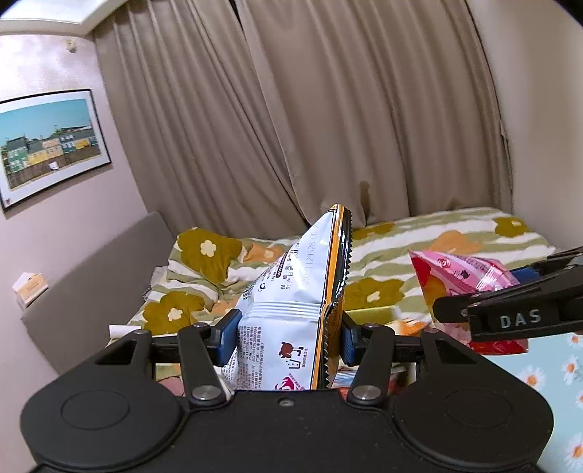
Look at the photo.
Operator: Not the pixel distance, the real one: how far is the white packet @ [292, 313] from the surface at [216, 277]? No need to be exact.
Robot: 115cm
Operator: In this picture, how far from the camera is the white packet @ [292, 313]? No need to be exact.
Robot: 12cm
Operator: So how far away from us is the surface at [337, 326] in this picture? No need to be exact.
Robot: 12cm
Operator: From the camera's point of view, is the surface at [161, 231] more than 67cm away? Return a boolean.
Robot: True
Operator: The surface at [463, 165] or the surface at [407, 39]: which one is farther away from the camera?
Robot: The surface at [463, 165]
